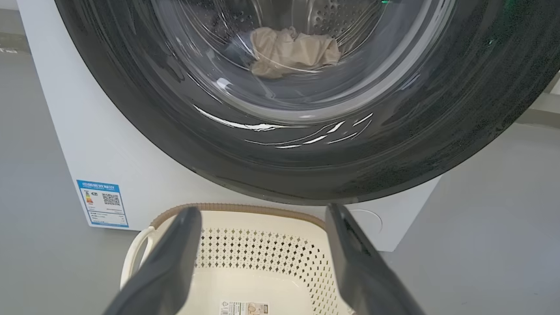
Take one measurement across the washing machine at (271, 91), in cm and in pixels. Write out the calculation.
True size ≈ 55.2 cm
Edge pixels: (43, 91), (542, 91)
Apparent size = 542 - 43 = 499 px
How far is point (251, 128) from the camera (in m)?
0.404
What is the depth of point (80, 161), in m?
0.479
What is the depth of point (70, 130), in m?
0.445
